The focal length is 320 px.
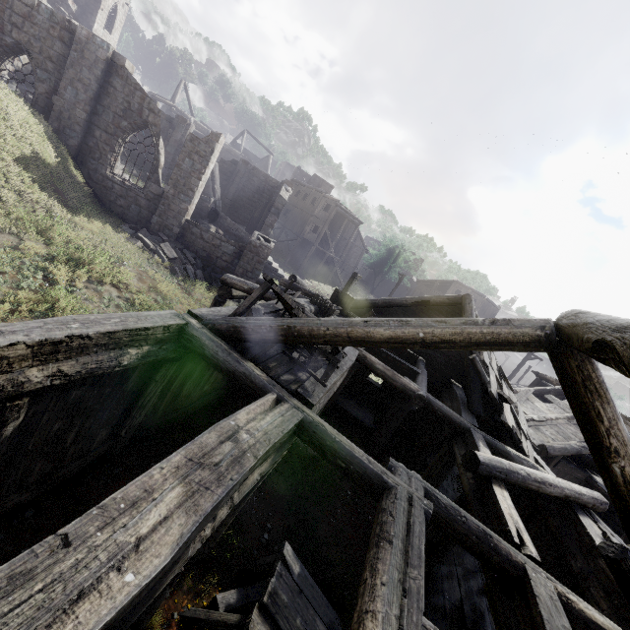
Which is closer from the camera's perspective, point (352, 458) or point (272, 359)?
point (352, 458)

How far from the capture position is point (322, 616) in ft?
18.8

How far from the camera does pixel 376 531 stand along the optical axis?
3660 mm

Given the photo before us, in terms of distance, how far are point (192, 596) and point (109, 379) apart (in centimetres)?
384

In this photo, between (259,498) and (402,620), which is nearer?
(402,620)

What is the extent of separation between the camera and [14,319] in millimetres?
7434

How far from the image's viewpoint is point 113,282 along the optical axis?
35.0ft

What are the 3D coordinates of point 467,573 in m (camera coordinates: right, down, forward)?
(3.89, 6.61, 8.06)

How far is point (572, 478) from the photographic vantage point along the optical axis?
572 inches

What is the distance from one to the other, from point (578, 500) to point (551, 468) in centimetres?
827

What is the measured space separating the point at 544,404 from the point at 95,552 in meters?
21.0

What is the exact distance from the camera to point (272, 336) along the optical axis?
4969 millimetres

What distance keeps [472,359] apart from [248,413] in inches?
291

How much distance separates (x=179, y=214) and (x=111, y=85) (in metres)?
5.99

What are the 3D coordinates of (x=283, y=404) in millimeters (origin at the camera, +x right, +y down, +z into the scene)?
(-480, 1336, 4723)

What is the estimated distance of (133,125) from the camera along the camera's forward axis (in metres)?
14.9

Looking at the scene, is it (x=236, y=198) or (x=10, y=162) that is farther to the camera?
(x=236, y=198)

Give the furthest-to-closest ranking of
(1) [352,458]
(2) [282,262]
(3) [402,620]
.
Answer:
(2) [282,262] > (1) [352,458] > (3) [402,620]

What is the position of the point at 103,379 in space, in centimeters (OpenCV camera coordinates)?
(-309, 95, 462)

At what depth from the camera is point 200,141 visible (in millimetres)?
15195

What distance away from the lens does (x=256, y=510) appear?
7.27 metres

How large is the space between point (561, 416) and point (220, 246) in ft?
65.5

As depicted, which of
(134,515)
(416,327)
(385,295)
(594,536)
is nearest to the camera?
(134,515)
